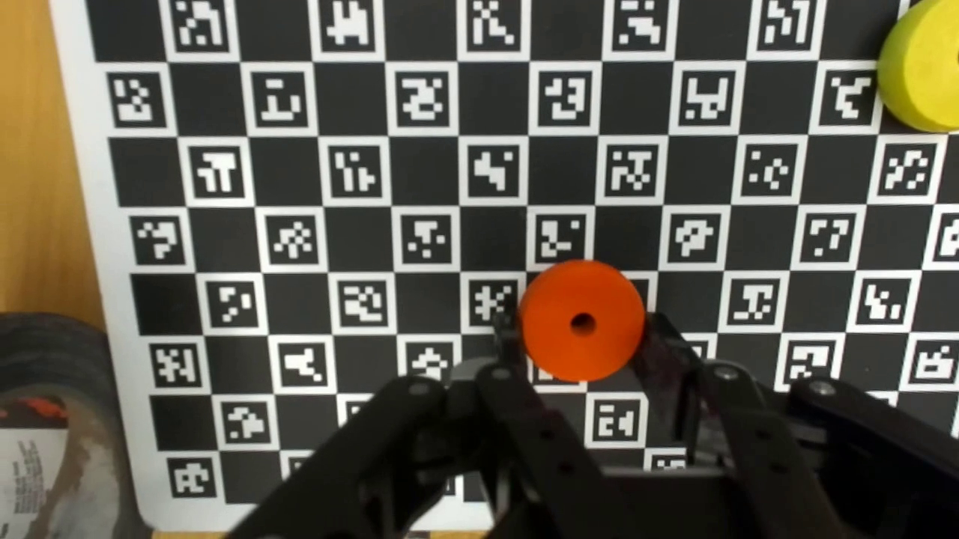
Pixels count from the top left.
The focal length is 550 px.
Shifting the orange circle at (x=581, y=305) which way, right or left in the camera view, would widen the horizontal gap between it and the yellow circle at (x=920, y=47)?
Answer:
left
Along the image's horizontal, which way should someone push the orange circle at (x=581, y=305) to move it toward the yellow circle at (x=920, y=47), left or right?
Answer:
right
